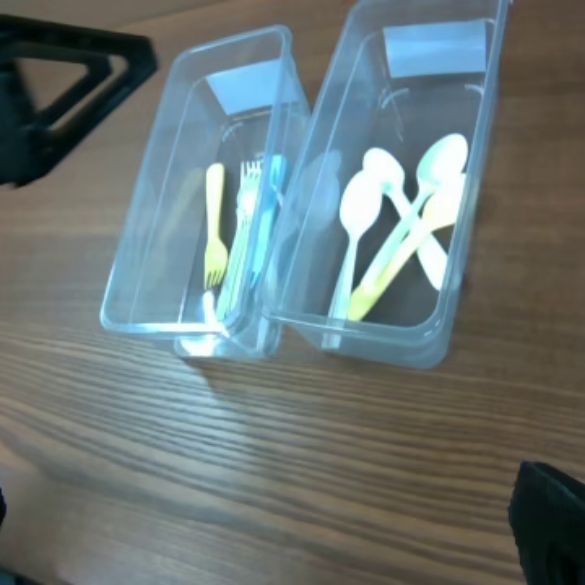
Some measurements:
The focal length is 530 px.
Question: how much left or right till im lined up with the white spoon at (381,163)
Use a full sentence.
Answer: Centering the tool tip on the white spoon at (381,163) calls for a sideways translation of 11.4 cm right.

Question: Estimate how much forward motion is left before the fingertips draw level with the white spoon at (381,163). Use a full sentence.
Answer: The remaining forward travel before the fingers are even with the white spoon at (381,163) is 42.1 cm.

